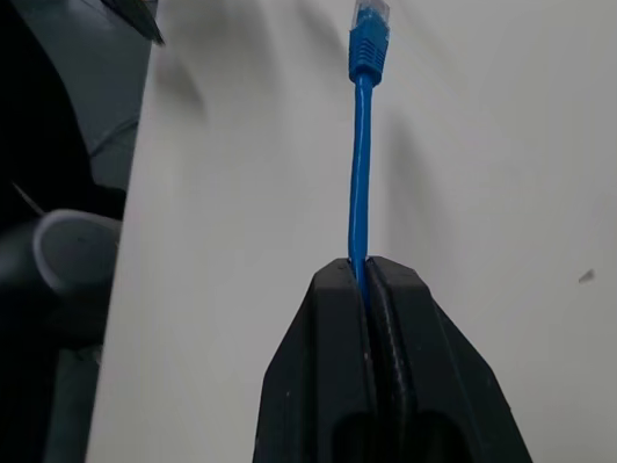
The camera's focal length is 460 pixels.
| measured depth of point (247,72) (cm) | 24.3 |
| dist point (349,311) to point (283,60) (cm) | 20.4 |
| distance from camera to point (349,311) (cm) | 7.0 |
